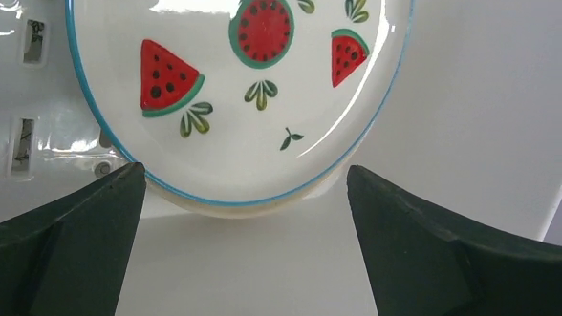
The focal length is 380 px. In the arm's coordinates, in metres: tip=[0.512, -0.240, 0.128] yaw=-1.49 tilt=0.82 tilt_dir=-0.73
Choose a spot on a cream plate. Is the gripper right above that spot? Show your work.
Cream plate: pixel (238, 23)
Going straight down, the gripper lands at: (178, 132)
Offset right in the picture ≈ 0.036 m
Offset up in the picture ≈ 0.052 m
Picture right, in the arm's axes = (cos(yaw), sin(yaw)) = (cos(-1.49), sin(-1.49)) = (0.081, -0.997)
Picture up, in the arm's axes = (-sin(yaw), cos(yaw)) = (0.997, 0.081)
Move = offset right · picture right + offset up · picture up = 0.036 · (0.081, -0.997) + 0.052 · (0.997, 0.081) = (0.055, -0.032) m
New position = tip + move = (0.512, -0.240) + (0.055, -0.032) = (0.567, -0.272) m
Distance to move = √(0.055² + (-0.032)²) = 0.064 m
Lined up (within 0.02 m)? 0.064 ≥ 0.02, so no
